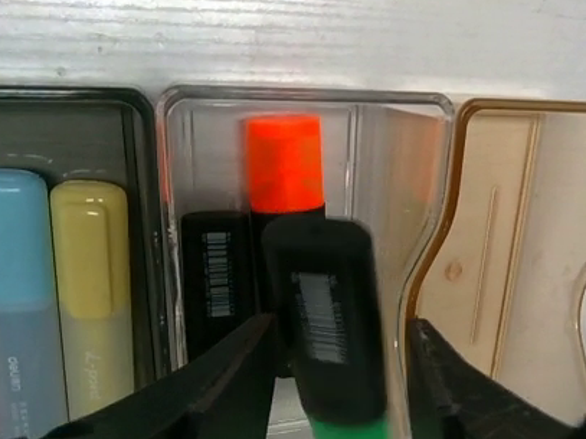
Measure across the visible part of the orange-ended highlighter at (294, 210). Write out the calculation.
True size: about 2.6 cm
Endpoints: (251, 213), (324, 209)
Size in pixels = sqrt((324 - 251)^2 + (213 - 209)^2) = 73 px
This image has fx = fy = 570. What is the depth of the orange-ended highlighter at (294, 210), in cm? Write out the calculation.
Depth = focal length * true size / size in pixels = 570 * 2.6 / 73 = 20.3 cm
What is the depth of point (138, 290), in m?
0.21
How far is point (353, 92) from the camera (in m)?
0.21
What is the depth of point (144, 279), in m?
0.21
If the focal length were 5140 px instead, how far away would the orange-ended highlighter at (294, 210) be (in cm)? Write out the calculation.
Depth = focal length * true size / size in pixels = 5140 * 2.6 / 73 = 183.1 cm
